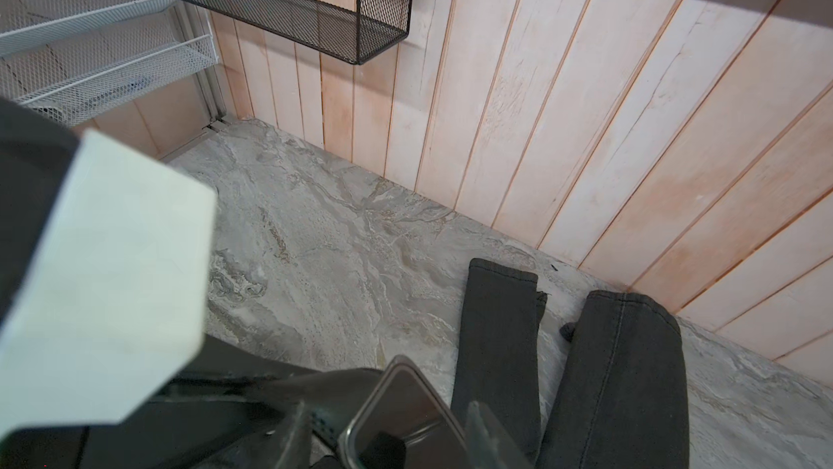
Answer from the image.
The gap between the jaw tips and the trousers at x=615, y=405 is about 38.8 centimeters.
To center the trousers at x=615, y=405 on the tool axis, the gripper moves 24.5 centimeters right and 23.4 centimeters down.
